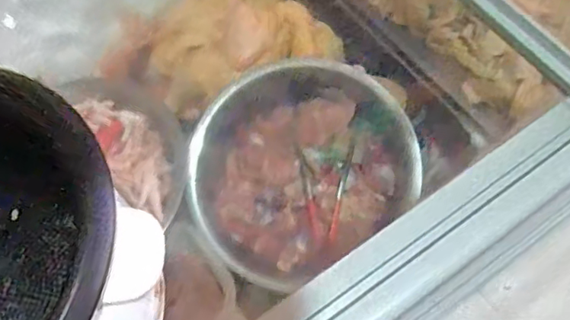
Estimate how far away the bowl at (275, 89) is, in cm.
90.3
